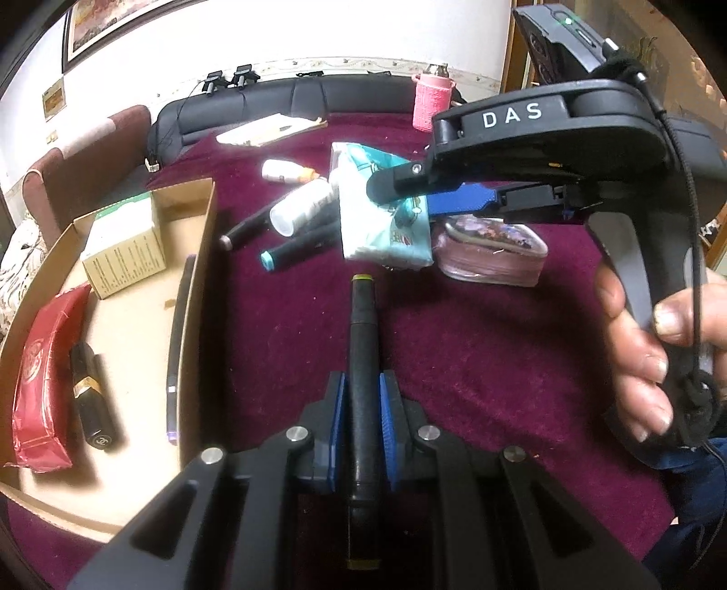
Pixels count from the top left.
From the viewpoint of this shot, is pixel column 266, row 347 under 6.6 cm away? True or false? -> false
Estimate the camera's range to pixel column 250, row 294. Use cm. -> roughly 18.5 cm
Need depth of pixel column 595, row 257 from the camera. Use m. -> roughly 0.256 m
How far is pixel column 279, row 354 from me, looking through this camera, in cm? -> roughly 15.5 cm
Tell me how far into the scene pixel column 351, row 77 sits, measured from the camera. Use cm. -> roughly 111.6 cm
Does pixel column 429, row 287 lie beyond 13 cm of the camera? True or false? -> true
